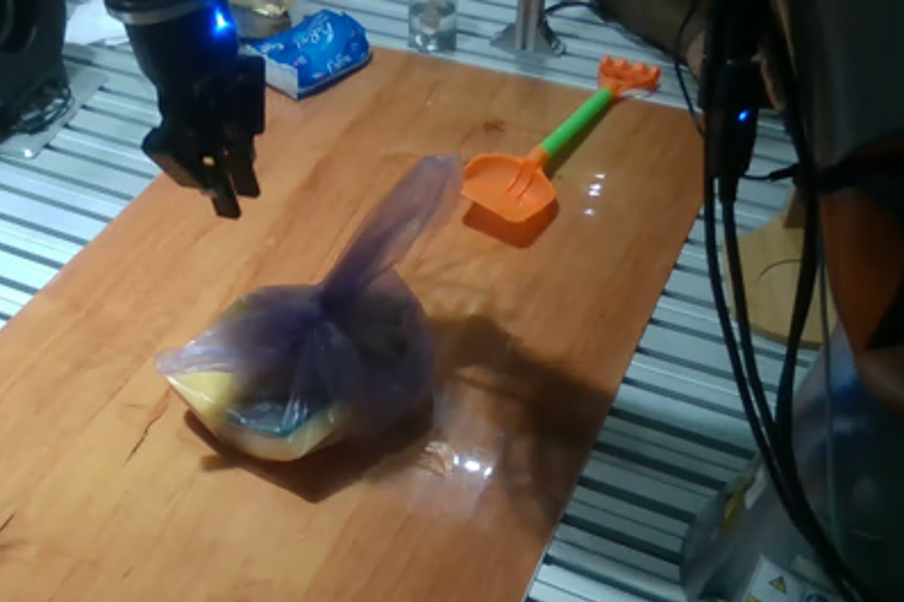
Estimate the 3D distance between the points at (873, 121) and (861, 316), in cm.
9.3
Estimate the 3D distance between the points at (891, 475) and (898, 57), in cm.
28.8
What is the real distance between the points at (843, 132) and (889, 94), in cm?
2.7
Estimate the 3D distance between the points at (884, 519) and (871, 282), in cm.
21.3
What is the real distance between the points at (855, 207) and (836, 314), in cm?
5.6
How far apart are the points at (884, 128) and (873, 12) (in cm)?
5.1
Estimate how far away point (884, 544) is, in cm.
65.8
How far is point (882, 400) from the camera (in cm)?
52.8
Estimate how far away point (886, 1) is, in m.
0.459
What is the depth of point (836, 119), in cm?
49.7
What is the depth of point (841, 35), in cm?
48.1
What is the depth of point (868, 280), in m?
0.505
